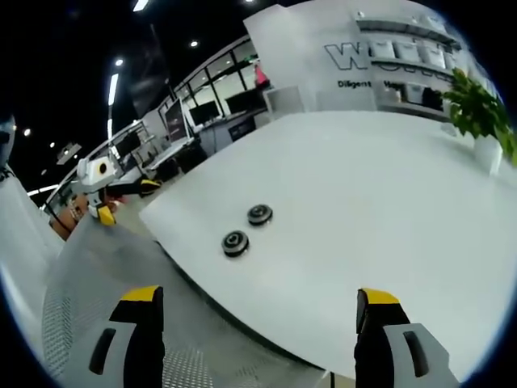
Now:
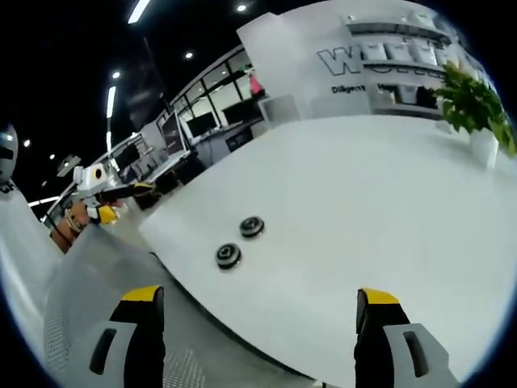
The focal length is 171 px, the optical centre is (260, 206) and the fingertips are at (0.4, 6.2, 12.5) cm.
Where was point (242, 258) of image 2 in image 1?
[249, 246]
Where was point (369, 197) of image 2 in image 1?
[375, 192]
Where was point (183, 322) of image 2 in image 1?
[185, 310]
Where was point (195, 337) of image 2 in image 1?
[197, 326]
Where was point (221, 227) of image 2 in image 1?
[226, 216]
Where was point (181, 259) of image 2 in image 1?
[185, 248]
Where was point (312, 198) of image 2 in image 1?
[319, 189]
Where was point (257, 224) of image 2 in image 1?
[265, 212]
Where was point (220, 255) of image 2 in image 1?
[227, 242]
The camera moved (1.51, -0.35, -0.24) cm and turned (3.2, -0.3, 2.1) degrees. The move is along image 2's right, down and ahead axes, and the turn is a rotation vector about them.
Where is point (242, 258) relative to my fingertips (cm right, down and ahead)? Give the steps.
Same point in image 1: (249, 246)
Lens distortion: small
With the camera's turn undone = (249, 246) rotated by (-3.2, 0.3, -2.1) degrees = (251, 257)
Shift in x = 251 - 242 = 9 px, too small to triangulate
Depth by eye ≈ 26.0 cm
Right of the camera ≈ -2.9 cm
Down from the camera ≈ 8.2 cm
From the fingertips = (right, down, depth) - fingertips = (-2.9, 8.2, 26.0) - (0.4, 6.2, 12.5) = (-3.3, 2.0, 13.5) cm
Between the fingers? no
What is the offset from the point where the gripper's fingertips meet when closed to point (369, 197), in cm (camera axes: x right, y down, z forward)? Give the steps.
Same point in image 1: (375, 192)
Lens distortion: too large to triangulate
Depth by eye ≈ 26.6 cm
Right of the camera ≈ 19.8 cm
Down from the camera ≈ -1.6 cm
From the fingertips = (right, down, depth) - fingertips = (19.8, -1.6, 26.6) - (0.4, 6.2, 12.5) = (19.4, -7.8, 14.1) cm
Between the fingers? no
